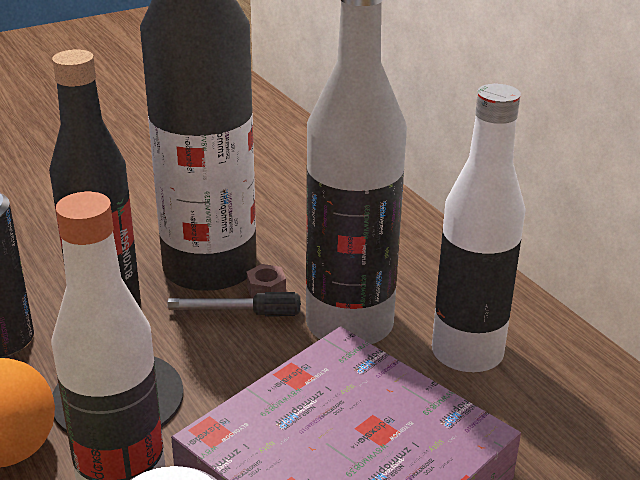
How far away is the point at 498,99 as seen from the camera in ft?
2.185

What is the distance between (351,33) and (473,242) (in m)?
0.176

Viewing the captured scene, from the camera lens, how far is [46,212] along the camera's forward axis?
3.201 ft

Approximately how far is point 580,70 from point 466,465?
0.509 m

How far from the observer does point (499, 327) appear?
0.759 metres

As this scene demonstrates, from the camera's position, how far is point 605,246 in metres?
1.023

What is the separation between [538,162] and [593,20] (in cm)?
18.5

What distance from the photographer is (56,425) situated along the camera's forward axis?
720 mm

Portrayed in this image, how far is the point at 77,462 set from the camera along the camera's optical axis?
0.621m

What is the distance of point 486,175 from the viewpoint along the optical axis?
2.275 ft

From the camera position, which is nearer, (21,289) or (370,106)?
(370,106)

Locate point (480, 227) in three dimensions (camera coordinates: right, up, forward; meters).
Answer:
(0.117, 0.009, 0.703)

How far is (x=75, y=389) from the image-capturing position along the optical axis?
0.579 meters

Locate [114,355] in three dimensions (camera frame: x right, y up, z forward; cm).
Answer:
(-12.1, -6.8, 56.7)

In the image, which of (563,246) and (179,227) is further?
(563,246)

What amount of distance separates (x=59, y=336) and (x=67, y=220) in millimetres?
81

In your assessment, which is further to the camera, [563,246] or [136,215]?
[563,246]
